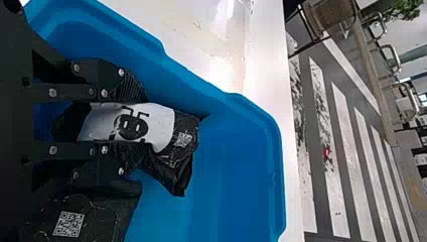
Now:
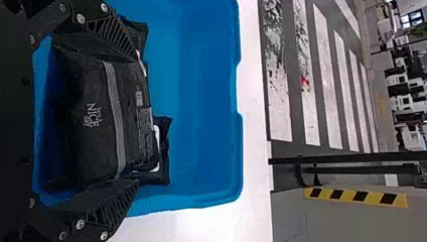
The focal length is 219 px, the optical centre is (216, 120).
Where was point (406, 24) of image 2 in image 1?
[425, 103]
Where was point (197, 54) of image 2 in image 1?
[220, 206]
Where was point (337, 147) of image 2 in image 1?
[371, 240]
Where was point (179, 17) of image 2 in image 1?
[199, 150]
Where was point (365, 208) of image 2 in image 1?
out of view
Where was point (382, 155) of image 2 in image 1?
out of view
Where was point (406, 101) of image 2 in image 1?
out of view
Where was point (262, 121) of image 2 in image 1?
out of view
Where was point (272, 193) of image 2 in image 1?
out of view
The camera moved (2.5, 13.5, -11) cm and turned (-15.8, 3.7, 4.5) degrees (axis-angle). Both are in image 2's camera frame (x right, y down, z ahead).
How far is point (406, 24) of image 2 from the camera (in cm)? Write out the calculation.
Match in image 1: (425, 103)
Lens distortion: small
With the camera's turn undone = (425, 103) rotated by (15.8, -3.7, -4.5) degrees = (409, 26)
Parallax in x = 409 - 406 = 3 px, too small to triangulate
Depth by eye ≈ 573.5 cm
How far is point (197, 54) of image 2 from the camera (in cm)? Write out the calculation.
Match in image 1: (220, 206)
Lens distortion: small
With the camera's turn undone = (220, 206) rotated by (15.8, -3.7, -4.5) degrees = (210, 142)
Parallax in y = 142 - 54 = 88 px
Pixels from centre = 142 - 120 = 22 px
Depth = (focal length × move down - pixels from centre × move ahead) / parallax = (219 × 13.5 - 22 × (-11)) / 88 = (2956.5 - (-242)) / 88 = 3198.5 / 88 = 36.3 cm
